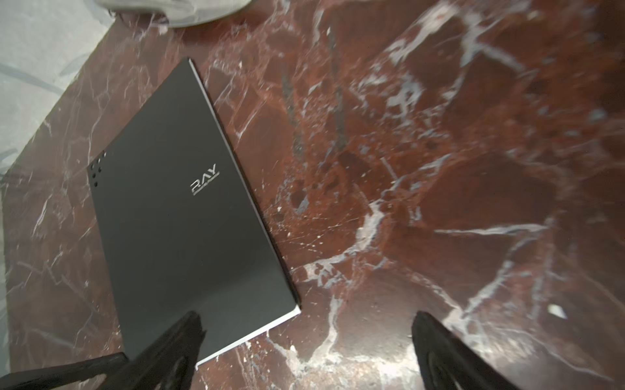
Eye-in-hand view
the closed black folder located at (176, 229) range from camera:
271 millimeters
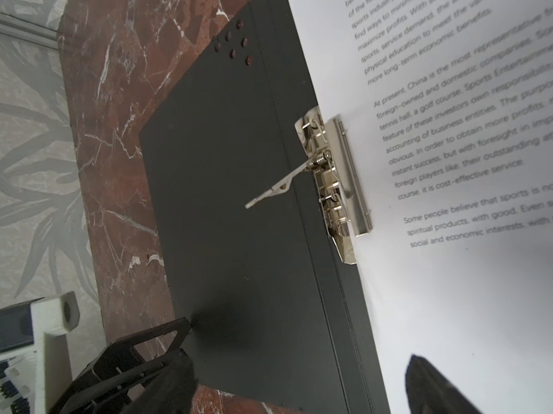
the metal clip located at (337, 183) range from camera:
175 millimeters
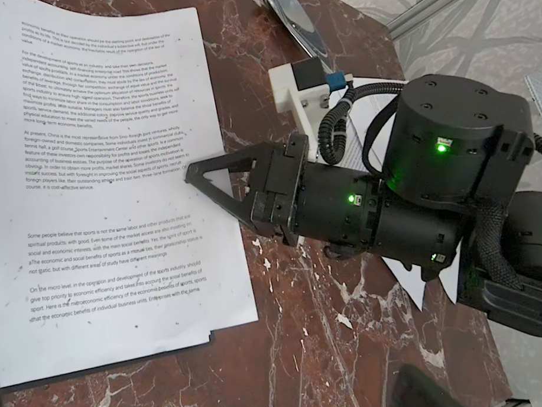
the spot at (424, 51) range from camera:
944 millimeters
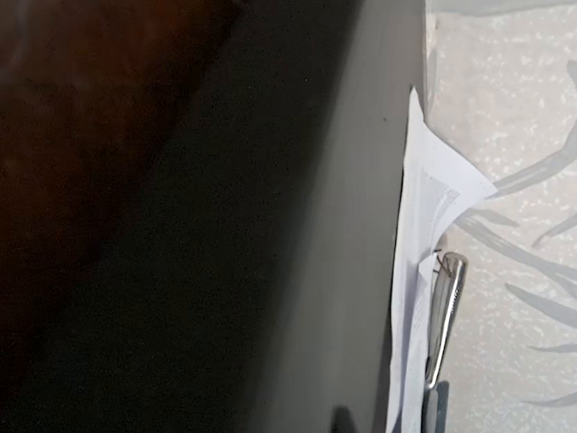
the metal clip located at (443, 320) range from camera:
523 millimeters
